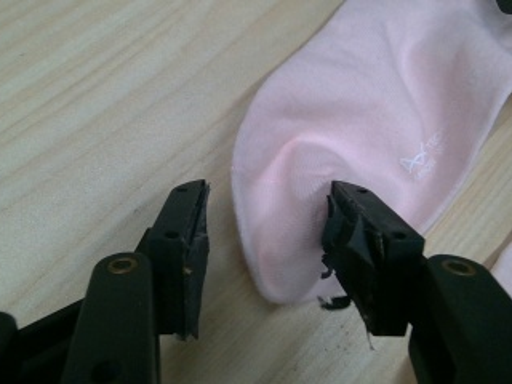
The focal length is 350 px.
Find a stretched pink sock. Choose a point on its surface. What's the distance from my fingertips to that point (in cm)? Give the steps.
Where the fingertips would meet: pixel (268, 215), depth ~ 11.4 cm
Stretched pink sock: pixel (373, 111), depth ~ 11.1 cm
Ahead = object depth - fingertip depth = 11.1 - 11.4 = -0.3 cm
Right of the fingertips ~ 3.4 cm
Down from the fingertips ~ -3.3 cm
Total distance = sqrt(ahead**2 + right**2 + down**2) = sqrt((-0.3)**2 + 3.4**2 + (-3.3)**2) = 4.7 cm
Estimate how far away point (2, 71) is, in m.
0.119
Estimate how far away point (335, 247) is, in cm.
9.1
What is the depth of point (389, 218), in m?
0.077
